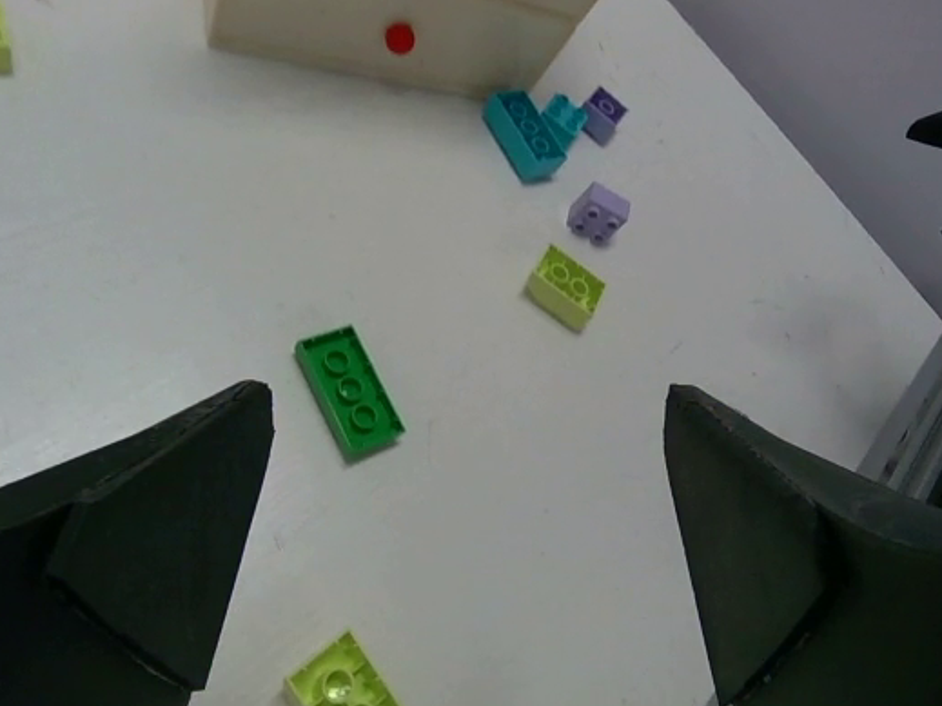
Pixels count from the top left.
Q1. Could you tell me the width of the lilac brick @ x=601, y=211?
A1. Approximately 3.6cm.

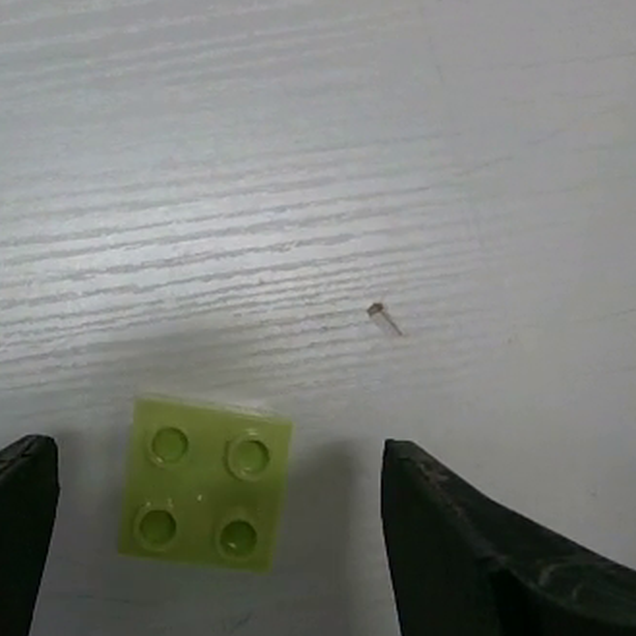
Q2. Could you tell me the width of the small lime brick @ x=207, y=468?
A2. Approximately 3.0cm.

